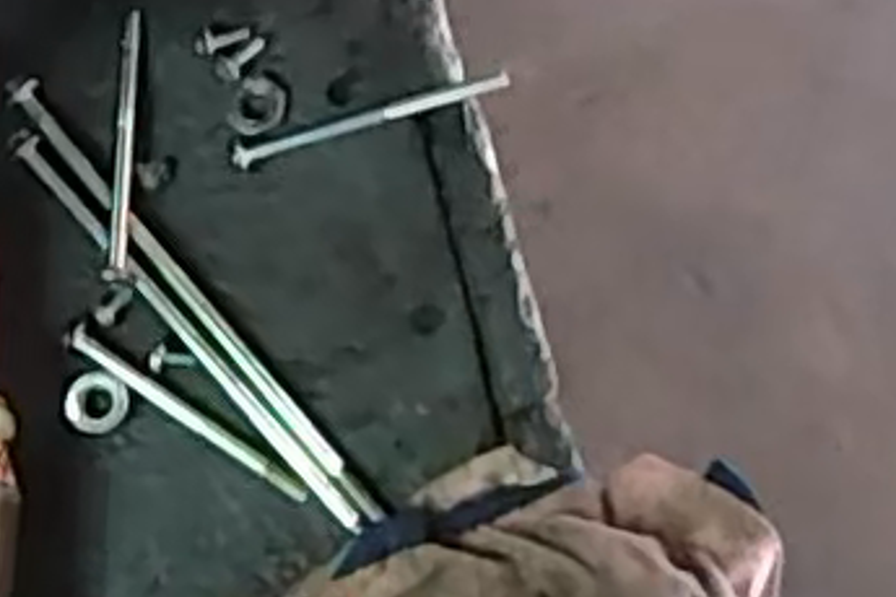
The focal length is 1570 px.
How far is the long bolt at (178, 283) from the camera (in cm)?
44.6
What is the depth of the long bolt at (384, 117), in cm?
45.8
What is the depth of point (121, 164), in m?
0.453
